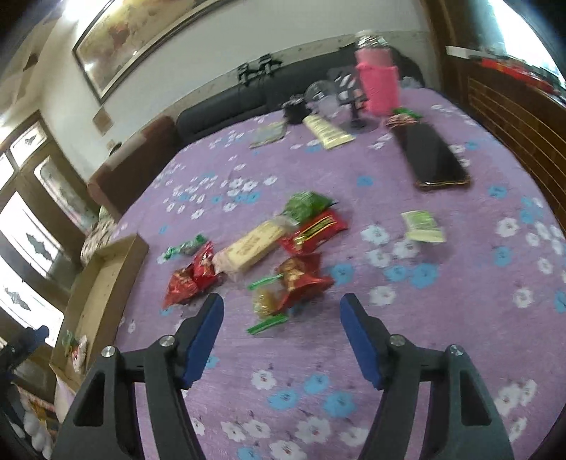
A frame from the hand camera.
- Please determine how far apart the shallow cardboard box at pixel x=101, y=289 and the pale green packet at pixel x=421, y=224 are. Answer in m. Reply in plain English.
- Taking depth into account, the shallow cardboard box at pixel x=101, y=289 and the pale green packet at pixel x=421, y=224 are 0.526 meters apart.
- What gripper opening do I need for the red packet at pixel x=327, y=224? Answer in m. Reply in plain English.
- The width of the red packet at pixel x=327, y=224 is 0.025 meters.
- Actual length of the red packet at pixel x=327, y=224, please. Answer in m. Reply in plain English.
- Measured along its longest side, the red packet at pixel x=327, y=224 is about 0.064 meters.
